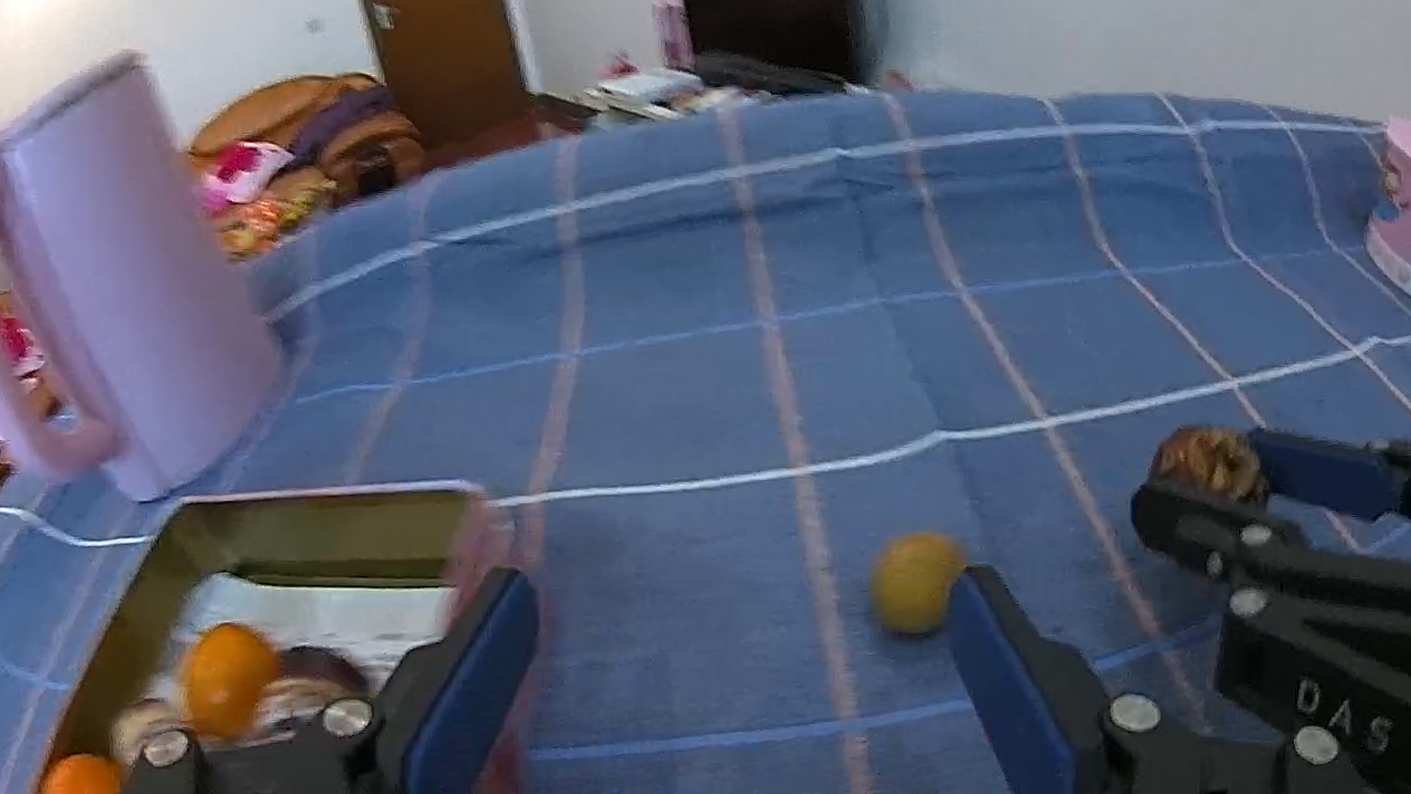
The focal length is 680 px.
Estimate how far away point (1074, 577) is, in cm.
17.6
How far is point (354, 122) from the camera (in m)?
2.72
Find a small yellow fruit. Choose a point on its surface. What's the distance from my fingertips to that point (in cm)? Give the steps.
Where the fingertips would meet: at (739, 577), depth ≈ 13.1 cm
Small yellow fruit: at (918, 565), depth ≈ 16.7 cm
Forward = object depth − fingertip depth = 16.7 − 13.1 = 3.6 cm
Right of the fingertips ≈ 4.6 cm
Down from the fingertips ≈ 0.8 cm
Straight-line distance = √(forward² + right² + down²) = √(3.6² + 4.6² + 0.8²) = 5.9 cm
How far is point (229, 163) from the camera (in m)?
2.45
